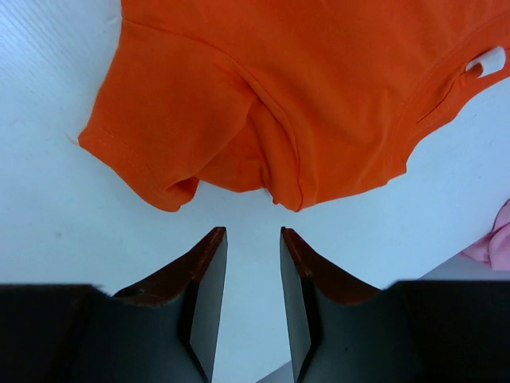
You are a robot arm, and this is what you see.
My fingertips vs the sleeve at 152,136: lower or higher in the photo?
Lower.
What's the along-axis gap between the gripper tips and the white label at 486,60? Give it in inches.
6.7in.
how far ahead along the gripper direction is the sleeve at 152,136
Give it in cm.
6.8cm.
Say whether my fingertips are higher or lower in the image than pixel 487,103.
Lower.
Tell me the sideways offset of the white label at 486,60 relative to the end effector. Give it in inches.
7.6in to the right.
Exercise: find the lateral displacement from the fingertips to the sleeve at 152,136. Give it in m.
0.061m to the left.
